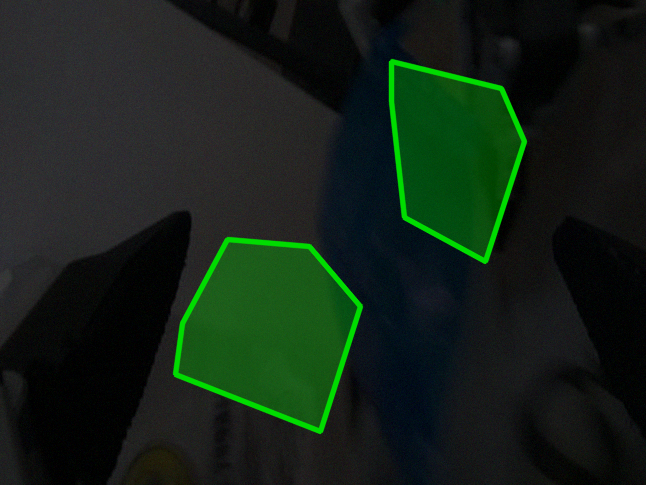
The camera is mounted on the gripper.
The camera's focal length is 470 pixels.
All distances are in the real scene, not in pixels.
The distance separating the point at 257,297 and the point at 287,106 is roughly two hundred fifty-three millimetres.
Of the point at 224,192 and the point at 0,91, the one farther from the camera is the point at 224,192.
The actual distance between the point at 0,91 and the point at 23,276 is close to one hundred fifty-nine millimetres.
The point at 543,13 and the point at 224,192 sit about four hundred fifty-three millimetres from each other.
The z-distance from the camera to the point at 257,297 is five hundred fifty-eight millimetres.
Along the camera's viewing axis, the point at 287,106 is seven hundred six millimetres out.
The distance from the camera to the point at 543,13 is one hundred eighty-six millimetres.
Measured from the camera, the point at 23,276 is four hundred twenty-nine millimetres away.
